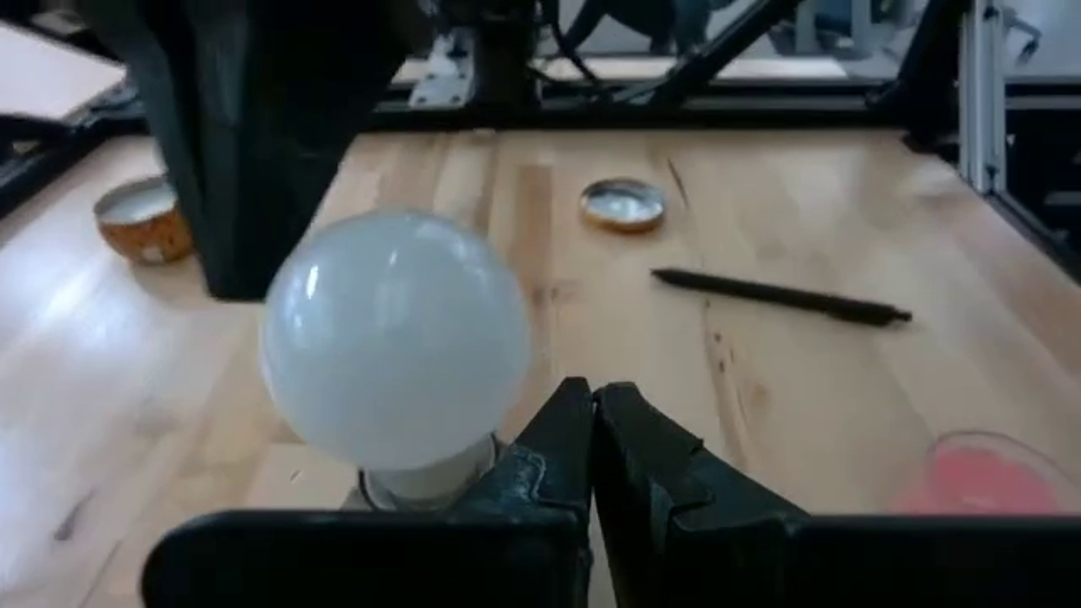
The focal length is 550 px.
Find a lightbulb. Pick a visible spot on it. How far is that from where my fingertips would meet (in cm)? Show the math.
Where the fingertips would meet: pixel (595, 405), depth ≈ 11.0 cm
Lightbulb: pixel (396, 331), depth ≈ 9.9 cm
Ahead = object depth − fingertip depth = 9.9 − 11.0 = -1.1 cm
Right of the fingertips ≈ -3.7 cm
Down from the fingertips ≈ -1.5 cm
Straight-line distance = √(ahead² + right² + down²) = √((-1.1)² + (-3.7)² + (-1.5)²) = 4.1 cm
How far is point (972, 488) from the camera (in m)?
0.195
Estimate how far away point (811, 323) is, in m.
0.305
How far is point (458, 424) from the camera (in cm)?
10.5
